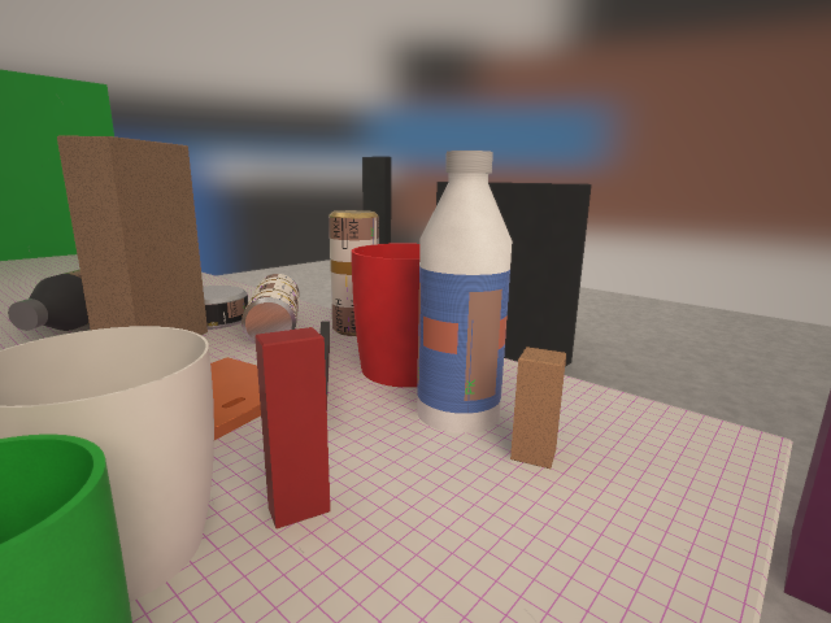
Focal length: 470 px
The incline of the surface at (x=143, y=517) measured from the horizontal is 83 deg.
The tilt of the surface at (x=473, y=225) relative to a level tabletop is 64 deg.
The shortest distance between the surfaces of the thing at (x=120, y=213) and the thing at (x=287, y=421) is 257 millimeters.
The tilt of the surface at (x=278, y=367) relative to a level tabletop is 90 deg.
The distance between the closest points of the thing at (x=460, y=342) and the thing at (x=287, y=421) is 99 millimeters.
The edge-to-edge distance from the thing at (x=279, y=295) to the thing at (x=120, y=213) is 46 millimeters.
